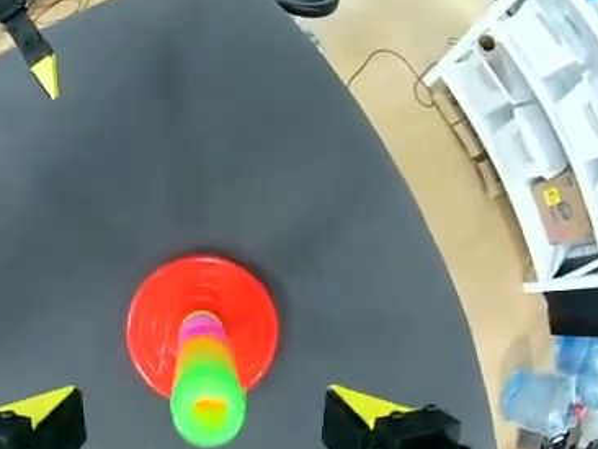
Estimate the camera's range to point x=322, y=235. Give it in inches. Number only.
17.1
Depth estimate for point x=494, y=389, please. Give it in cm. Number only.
131.2
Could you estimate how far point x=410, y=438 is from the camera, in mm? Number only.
65
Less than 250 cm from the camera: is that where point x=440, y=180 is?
yep
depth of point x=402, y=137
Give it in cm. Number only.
143.2
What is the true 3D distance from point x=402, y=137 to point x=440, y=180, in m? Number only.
0.241
